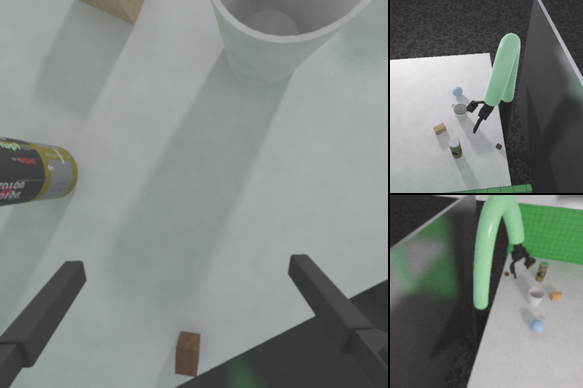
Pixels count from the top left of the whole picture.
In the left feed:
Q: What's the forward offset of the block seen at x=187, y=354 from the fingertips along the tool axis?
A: 5.3 cm
